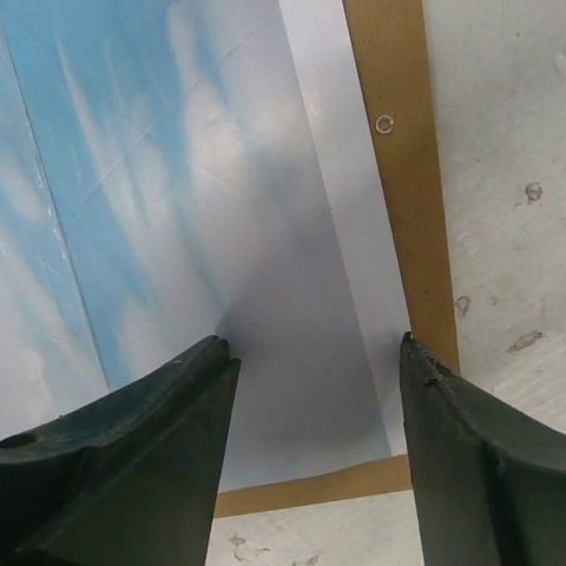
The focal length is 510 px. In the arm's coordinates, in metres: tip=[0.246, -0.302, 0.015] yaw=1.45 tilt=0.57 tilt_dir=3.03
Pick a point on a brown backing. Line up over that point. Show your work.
Brown backing: at (403, 99)
Spot straight below the gripper: (312, 343)
Offset right in the picture ~ 0.023 m
Offset up in the picture ~ 0.068 m
Picture right, in the arm's axes = (cos(yaw), sin(yaw)) = (cos(1.45), sin(1.45)) = (0.121, 0.993)
Picture up, in the arm's axes = (-sin(yaw), cos(yaw)) = (-0.993, 0.121)
Move = offset right * picture right + offset up * picture up = 0.023 * (0.121, 0.993) + 0.068 * (-0.993, 0.121) = (-0.065, 0.031) m
New position = tip + move = (0.246, -0.302) + (-0.065, 0.031) = (0.181, -0.271) m
Length of the move = sqrt((-0.065)**2 + 0.031**2) = 0.072 m
Lined up to begin with (within 0.02 m)? 0.072 >= 0.02, so no
